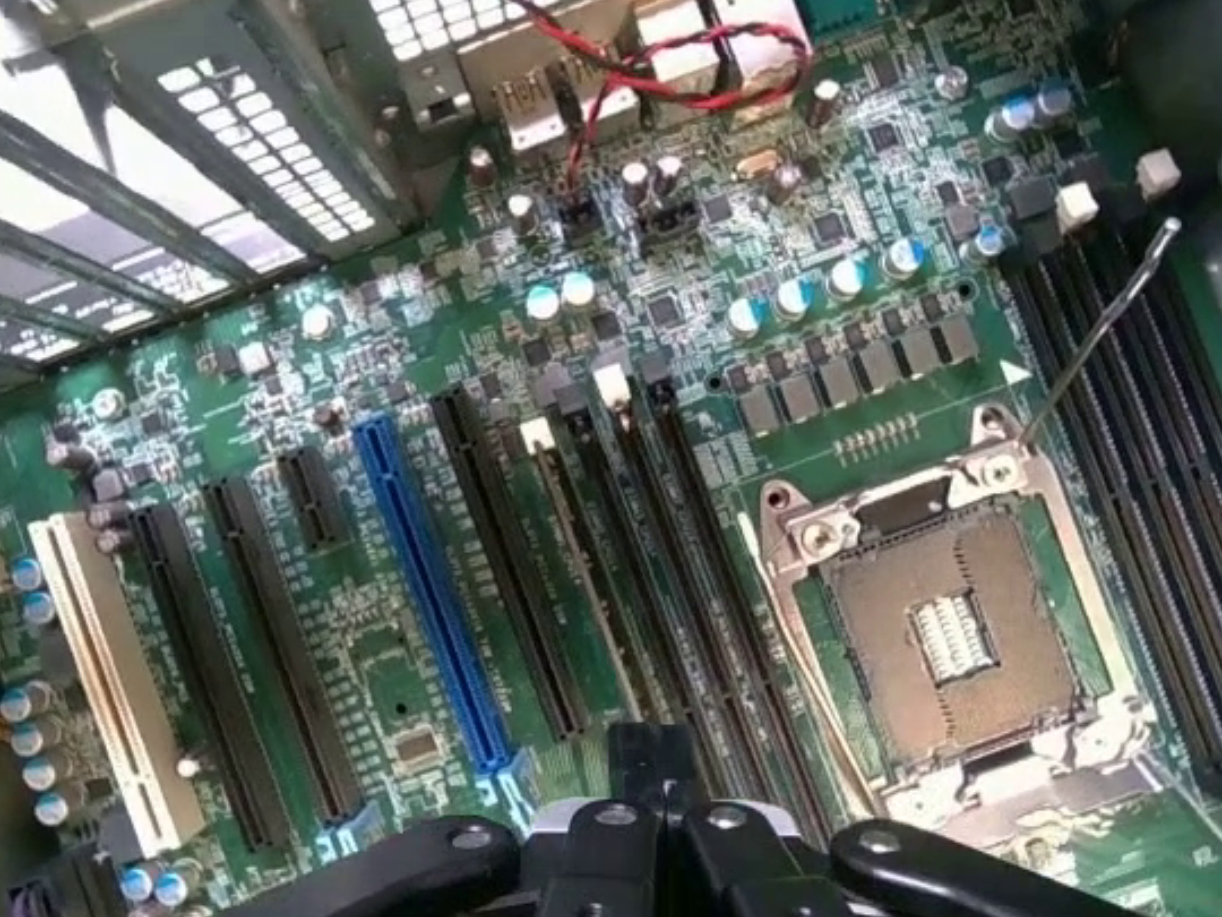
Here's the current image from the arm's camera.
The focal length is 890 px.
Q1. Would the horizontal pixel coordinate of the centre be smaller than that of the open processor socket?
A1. yes

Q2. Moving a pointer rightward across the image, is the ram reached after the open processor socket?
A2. no

